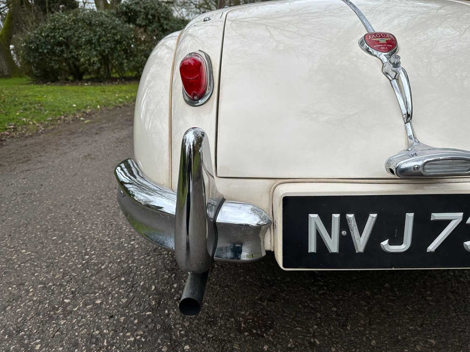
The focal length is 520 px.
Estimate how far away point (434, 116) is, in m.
1.03
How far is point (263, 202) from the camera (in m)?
1.04
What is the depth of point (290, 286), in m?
1.36
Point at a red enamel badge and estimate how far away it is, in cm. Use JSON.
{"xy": [381, 41], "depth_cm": 108.8}
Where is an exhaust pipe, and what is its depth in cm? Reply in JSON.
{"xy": [193, 293], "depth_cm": 103.5}
